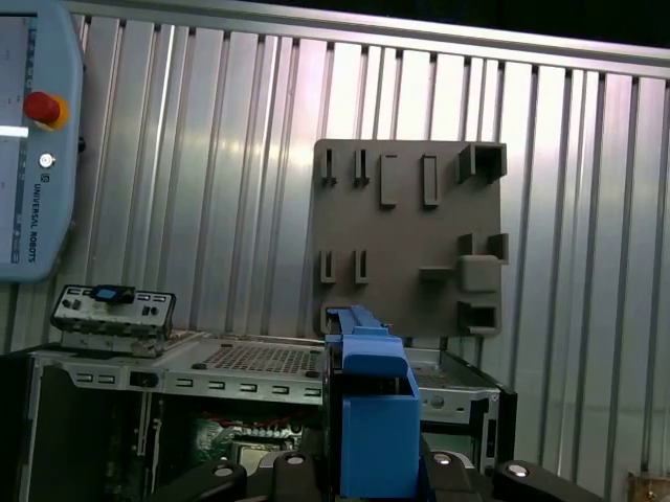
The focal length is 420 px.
Input: Does pixel 337,252 or pixel 139,322 sit farther from the camera? Answer in JSON.
Output: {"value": "pixel 337,252"}
Input: What depth does the camera see pixel 312,212 at (centimetres)? Answer in JSON.
Output: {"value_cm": 46.1}
Input: Range to pixel 34,402 (centimetres)? Answer in JSON.
Output: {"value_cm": 28.3}
Input: I'd like the distance from the camera to pixel 41,181. Report lengths in centimetres. Answer in JSON.
Output: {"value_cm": 41.4}
Input: Is pixel 273,301 out past 30 centimeters from the camera? Answer in JSON.
Output: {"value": true}
Input: What's the 3D distance pixel 139,322 to pixel 337,252 (centimetres)? Answer in JSON.
Output: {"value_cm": 21.0}
Input: i need the depth for pixel 523,421
Report lengths in centimetres. Answer in JSON.
Output: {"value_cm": 45.9}
